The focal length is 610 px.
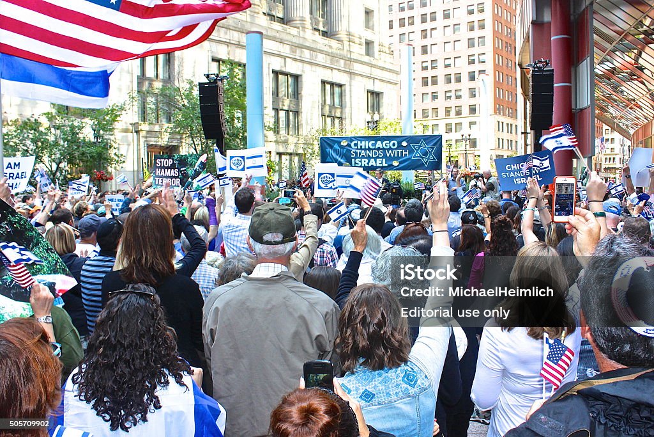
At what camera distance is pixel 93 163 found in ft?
109

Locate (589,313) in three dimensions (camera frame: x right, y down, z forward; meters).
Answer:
(0.82, 0.30, 1.92)

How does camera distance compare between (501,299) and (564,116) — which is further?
(564,116)

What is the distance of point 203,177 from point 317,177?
2197 mm

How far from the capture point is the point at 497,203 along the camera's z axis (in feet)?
24.7

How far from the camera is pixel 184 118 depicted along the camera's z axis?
1499 inches

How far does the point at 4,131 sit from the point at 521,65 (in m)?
26.8

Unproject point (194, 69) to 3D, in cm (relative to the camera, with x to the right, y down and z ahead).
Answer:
(-1008, -1132, 4669)

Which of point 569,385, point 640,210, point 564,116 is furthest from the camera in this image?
point 564,116

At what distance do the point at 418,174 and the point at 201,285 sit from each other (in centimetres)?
4329

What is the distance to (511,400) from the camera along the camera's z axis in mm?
3289

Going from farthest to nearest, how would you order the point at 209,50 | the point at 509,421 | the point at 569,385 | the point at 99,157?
the point at 209,50 > the point at 99,157 > the point at 509,421 > the point at 569,385

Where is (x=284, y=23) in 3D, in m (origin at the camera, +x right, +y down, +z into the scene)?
(-3.98, -18.18, 57.44)

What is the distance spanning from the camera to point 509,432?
5.48 feet

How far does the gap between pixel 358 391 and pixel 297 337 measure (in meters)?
0.68

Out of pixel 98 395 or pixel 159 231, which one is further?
pixel 159 231

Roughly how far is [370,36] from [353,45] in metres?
3.58

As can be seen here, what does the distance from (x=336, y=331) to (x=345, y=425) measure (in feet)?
4.83

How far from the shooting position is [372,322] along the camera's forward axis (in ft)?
8.80

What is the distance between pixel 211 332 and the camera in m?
3.35

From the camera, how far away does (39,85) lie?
22.7 ft

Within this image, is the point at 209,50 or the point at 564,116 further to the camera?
the point at 209,50

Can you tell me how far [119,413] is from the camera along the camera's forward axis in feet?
8.12
